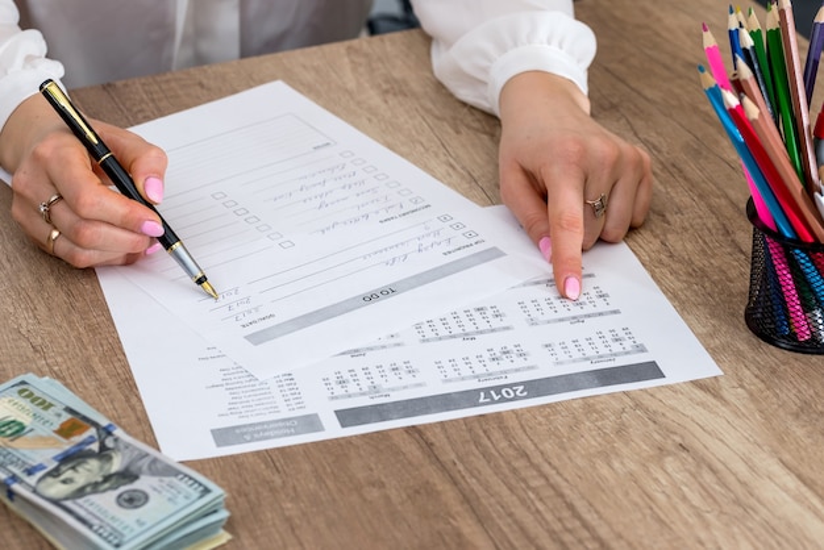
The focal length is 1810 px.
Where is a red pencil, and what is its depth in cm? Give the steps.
Location: (768, 169)
Edge pixels: (724, 91), (808, 241)
Apparent size = √((808 - 724)² + (241 - 91)²) = 172 px
True size ≈ 6.8 cm
Depth = focal length × true size / apparent size = 1810 × 6.8 / 172 = 71.6 cm
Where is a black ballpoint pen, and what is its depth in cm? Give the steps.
Location: (121, 179)
Edge pixels: (45, 82), (216, 298)
Apparent size = √((216 - 45)² + (298 - 82)²) = 275 px
True size ≈ 12.1 cm
Depth = focal length × true size / apparent size = 1810 × 12.1 / 275 = 79.6 cm
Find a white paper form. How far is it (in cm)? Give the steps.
Location: (417, 359)
Edge pixels: (144, 396), (686, 328)
Apparent size = √((686 - 144)² + (396 - 328)²) = 546 px
True size ≈ 22.2 cm
Depth = focal length × true size / apparent size = 1810 × 22.2 / 546 = 73.6 cm
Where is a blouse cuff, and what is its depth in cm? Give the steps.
Location: (514, 55)
Edge pixels: (435, 73), (594, 36)
Apparent size = √((594 - 435)² + (73 - 36)²) = 163 px
True size ≈ 8.5 cm
Depth = focal length × true size / apparent size = 1810 × 8.5 / 163 = 94.4 cm
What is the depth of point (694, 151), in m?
0.90
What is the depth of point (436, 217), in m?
0.84
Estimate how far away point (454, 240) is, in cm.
82.0
